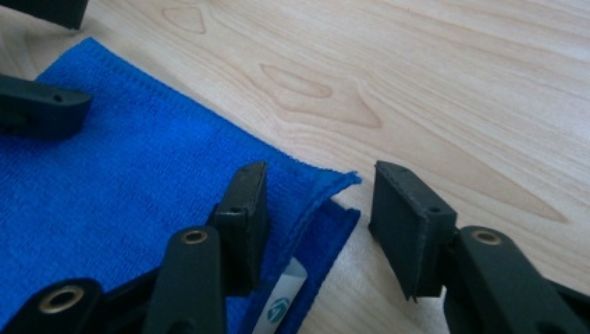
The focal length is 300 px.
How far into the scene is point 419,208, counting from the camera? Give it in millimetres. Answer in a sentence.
The depth of point 419,208 is 68mm.
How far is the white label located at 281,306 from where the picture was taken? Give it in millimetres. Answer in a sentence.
Along the camera's viewing axis, the white label located at 281,306 is 79mm out.
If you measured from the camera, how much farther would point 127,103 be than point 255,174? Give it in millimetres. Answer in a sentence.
Subtracting the depth of point 255,174 from that of point 127,103 gives 29mm.
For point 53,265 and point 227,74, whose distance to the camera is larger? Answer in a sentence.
Of point 53,265 and point 227,74, the more remote from the camera is point 227,74.
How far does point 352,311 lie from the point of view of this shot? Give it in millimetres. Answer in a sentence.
Point 352,311 has a depth from the camera of 98mm.
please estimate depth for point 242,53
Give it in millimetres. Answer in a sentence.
The distance between the lens and point 242,53 is 145mm.
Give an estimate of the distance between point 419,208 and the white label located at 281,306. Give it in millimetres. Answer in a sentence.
distance from point 419,208 to the white label located at 281,306 is roughly 43mm
